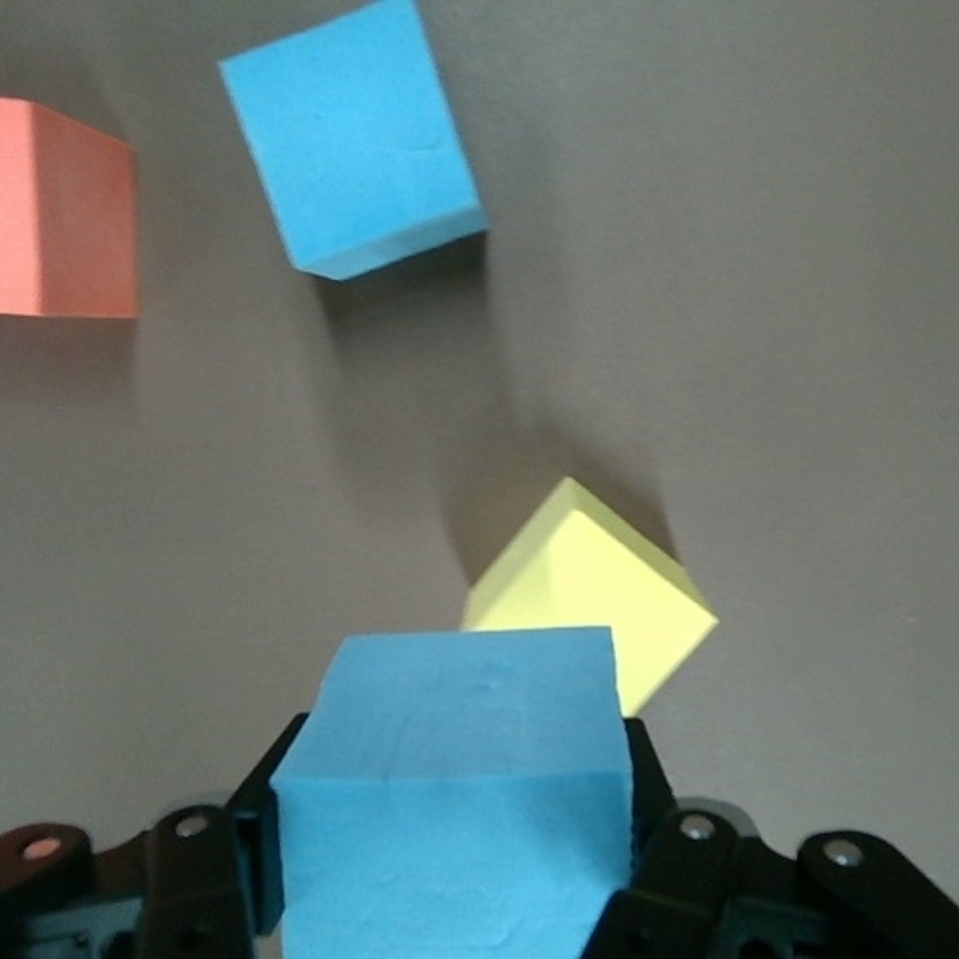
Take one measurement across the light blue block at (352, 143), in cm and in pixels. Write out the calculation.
Physical size ≈ 5.9 cm
Edge pixels: (260, 176), (448, 109)
Apparent size = sqrt((448 - 260)^2 + (176 - 109)^2) = 200 px
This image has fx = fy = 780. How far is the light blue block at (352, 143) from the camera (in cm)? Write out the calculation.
Distance from the camera = focal length * physical size / apparent size = 780 * 5.9 / 200 = 23.0 cm
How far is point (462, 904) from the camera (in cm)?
12.3
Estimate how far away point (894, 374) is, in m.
0.296
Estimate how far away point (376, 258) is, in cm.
26.9
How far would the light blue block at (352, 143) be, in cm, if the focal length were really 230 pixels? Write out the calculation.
Distance from the camera = focal length * physical size / apparent size = 230 * 5.9 / 200 = 6.8 cm
